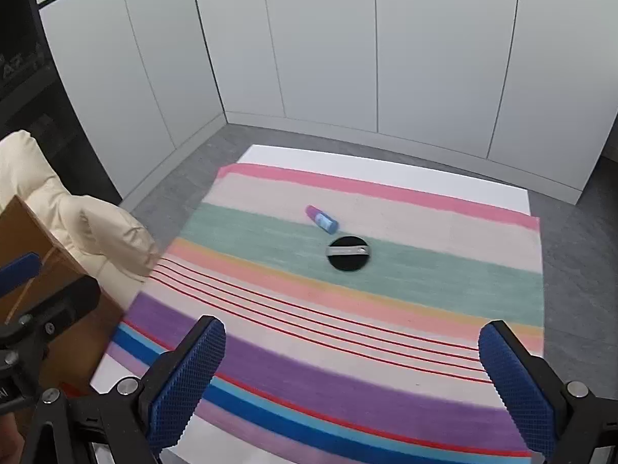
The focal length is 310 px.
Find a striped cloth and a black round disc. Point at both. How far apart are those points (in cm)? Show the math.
Striped cloth: pixel (355, 376), depth ≈ 31.5 cm
Black round disc: pixel (355, 261), depth ≈ 40.6 cm
Difference in the image plane ≈ 11.9 cm
Depth difference = 40.6 − 31.5 = 9.1 cm
Total distance = √(difference in the image plane² + depth difference²) = √(11.9² + 9.1²) = 15.0 cm
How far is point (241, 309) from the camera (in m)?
0.375
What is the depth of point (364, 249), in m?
0.410
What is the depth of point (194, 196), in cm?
122.9
